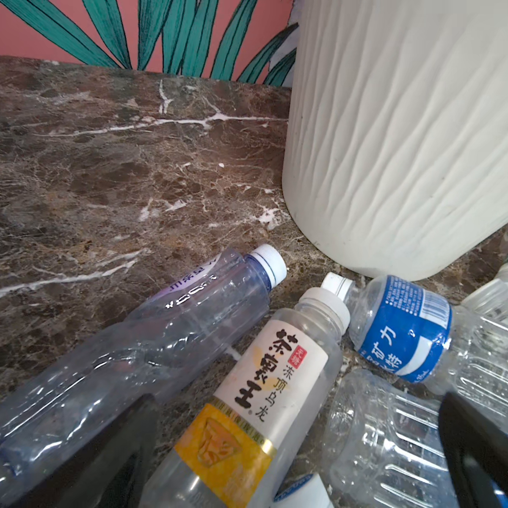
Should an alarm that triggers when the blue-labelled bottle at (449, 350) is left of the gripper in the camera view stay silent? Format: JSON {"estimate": "yes"}
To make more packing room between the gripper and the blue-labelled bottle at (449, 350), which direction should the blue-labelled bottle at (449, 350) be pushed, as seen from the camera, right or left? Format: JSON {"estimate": "right"}
